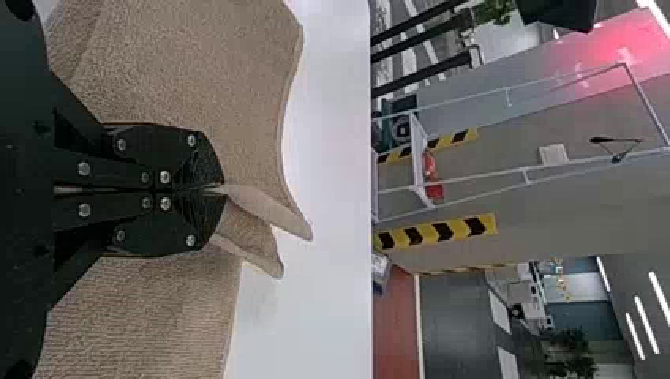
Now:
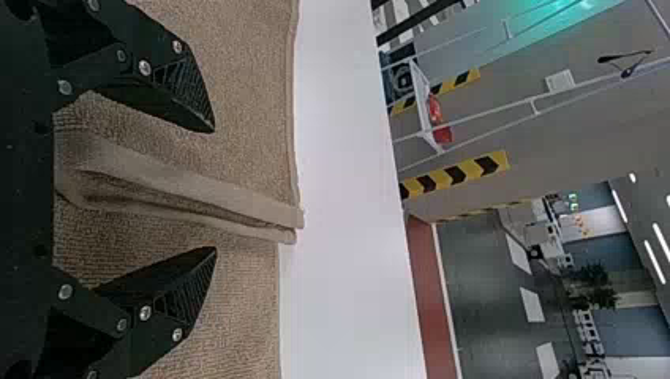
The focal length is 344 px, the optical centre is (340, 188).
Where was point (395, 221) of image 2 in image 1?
[363, 324]
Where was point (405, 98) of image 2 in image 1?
[401, 148]
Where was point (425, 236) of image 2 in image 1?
[407, 287]
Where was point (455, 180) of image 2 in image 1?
[442, 237]
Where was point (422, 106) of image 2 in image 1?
[417, 159]
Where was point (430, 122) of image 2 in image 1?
[423, 177]
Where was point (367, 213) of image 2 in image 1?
[331, 321]
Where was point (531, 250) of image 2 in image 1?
[513, 308]
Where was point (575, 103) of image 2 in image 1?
[567, 178]
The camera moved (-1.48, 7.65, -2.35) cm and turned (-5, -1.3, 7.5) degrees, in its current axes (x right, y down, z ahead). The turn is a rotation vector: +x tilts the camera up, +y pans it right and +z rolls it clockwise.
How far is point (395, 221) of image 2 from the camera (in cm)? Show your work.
In image 1: (363, 324)
Lens distortion: small
With the camera's turn undone = (363, 324) rotated by (5, 1.3, -7.5) degrees = (385, 286)
Shift in y = 286 − 221 = 65 px
Pixels from centre = 286 − 188 = 98 px
Depth = (focal length × move down − pixels from centre × move ahead) / shift = (344 × 7.65 − 98 × (-2.35)) / 65 = (2631.6 − (-230.3)) / 65 = 2861.9 / 65 = 44.0 cm
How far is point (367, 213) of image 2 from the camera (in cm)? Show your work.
In image 1: (331, 321)
Lens distortion: small
With the camera's turn undone = (331, 321) rotated by (5, 1.3, -7.5) degrees = (354, 287)
Shift in y = 287 − 213 = 74 px
Pixels from centre = 287 − 188 = 99 px
Depth = (focal length × move down − pixels from centre × move ahead) / shift = (344 × 7.65 − 99 × (-2.35)) / 74 = (2631.6 − (-232.65)) / 74 = 2864.25 / 74 = 38.7 cm
